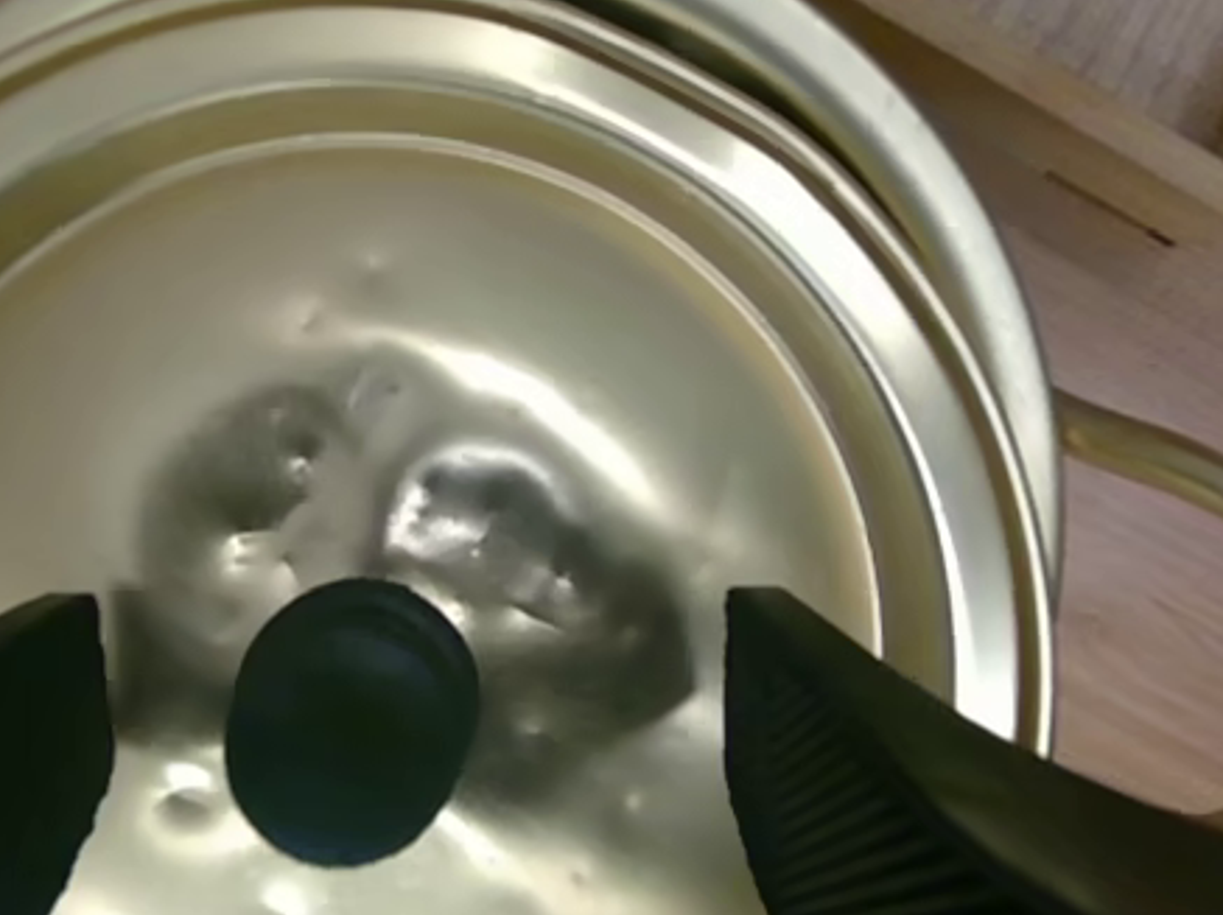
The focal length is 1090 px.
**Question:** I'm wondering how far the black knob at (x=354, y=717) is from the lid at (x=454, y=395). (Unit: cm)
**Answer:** around 4.1 cm

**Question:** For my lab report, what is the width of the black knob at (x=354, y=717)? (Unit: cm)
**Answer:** around 2.7 cm

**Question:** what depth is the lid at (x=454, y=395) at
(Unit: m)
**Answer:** around 0.138 m

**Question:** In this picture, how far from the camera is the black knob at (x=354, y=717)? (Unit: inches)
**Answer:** around 4.6 in

